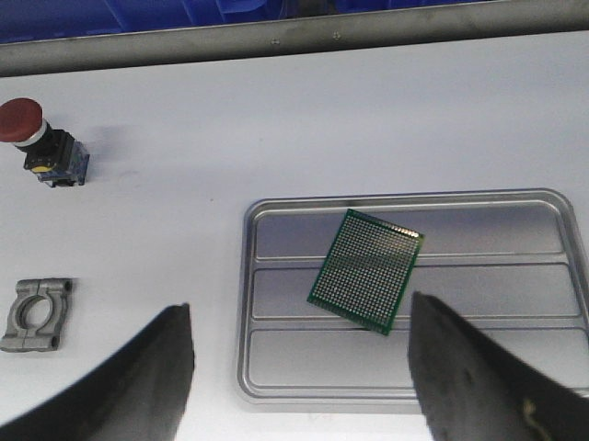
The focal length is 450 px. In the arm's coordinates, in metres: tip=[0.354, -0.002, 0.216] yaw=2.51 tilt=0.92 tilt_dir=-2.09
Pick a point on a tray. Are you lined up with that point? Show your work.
Tray: pixel (502, 257)
Going straight down, the gripper lands at: (349, 421)
Offset right in the picture ≈ 0.115 m
Offset up in the picture ≈ 0.099 m
Picture right, in the arm's axes = (cos(yaw), sin(yaw)) = (cos(2.51), sin(2.51)) = (-0.807, 0.590)
Picture up, in the arm's axes = (-sin(yaw), cos(yaw)) = (-0.590, -0.807)
Move = offset right × picture right + offset up × picture up = 0.115 × (-0.807, 0.590) + 0.099 × (-0.590, -0.807) = (-0.151, -0.012) m
Target = tip + move = (0.354, -0.002) + (-0.151, -0.012) = (0.203, -0.014) m
Distance to move = √((-0.151)² + (-0.012)²) = 0.151 m
Lined up (within 0.02 m)? 0.151 ≥ 0.02, so no
